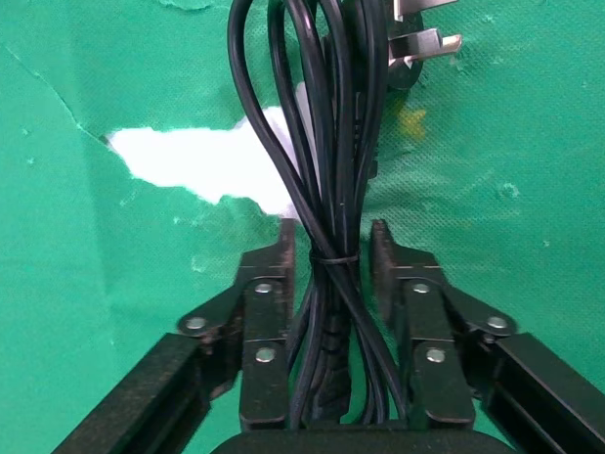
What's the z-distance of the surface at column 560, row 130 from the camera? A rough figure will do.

16 cm

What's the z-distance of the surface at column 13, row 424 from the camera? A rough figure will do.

26 cm

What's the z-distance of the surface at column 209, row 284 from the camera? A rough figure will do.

21 cm

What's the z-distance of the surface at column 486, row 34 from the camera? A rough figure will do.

16 cm

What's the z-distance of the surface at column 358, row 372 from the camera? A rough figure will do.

19 cm

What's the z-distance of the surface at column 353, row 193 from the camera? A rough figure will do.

15 cm

